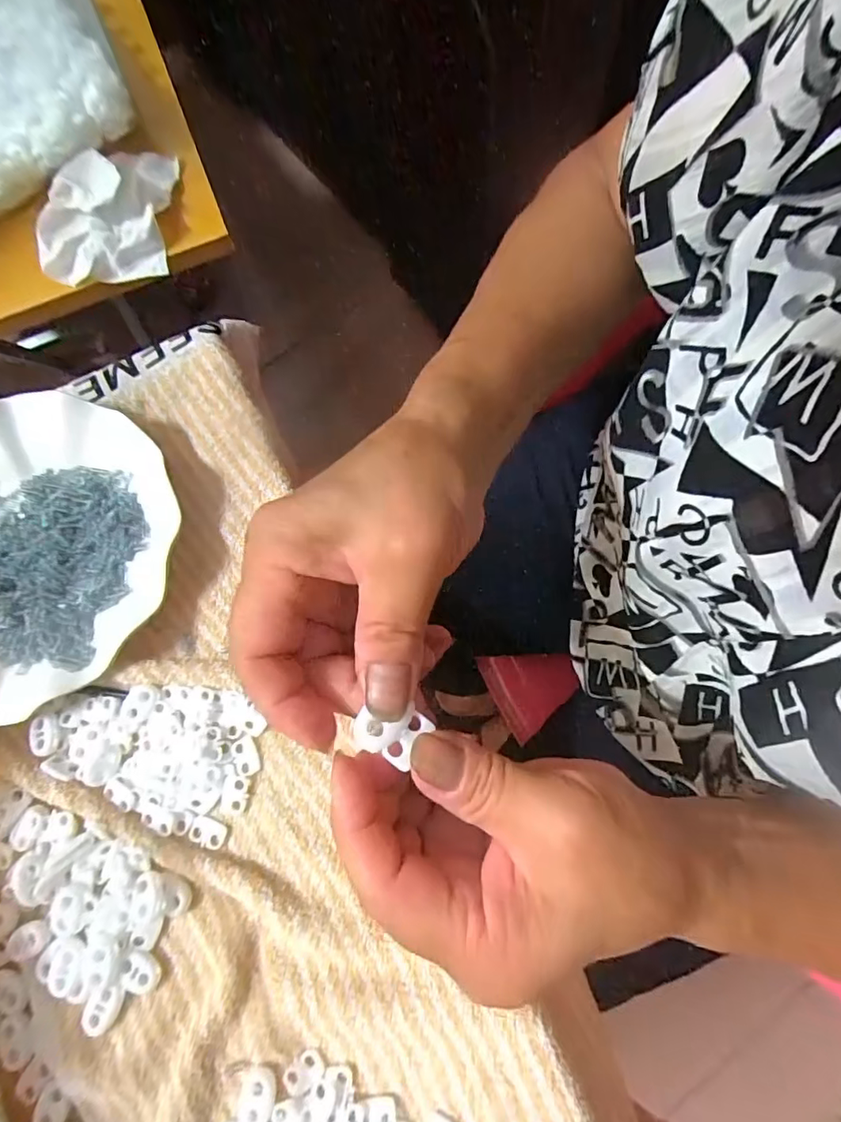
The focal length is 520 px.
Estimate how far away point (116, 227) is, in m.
0.352
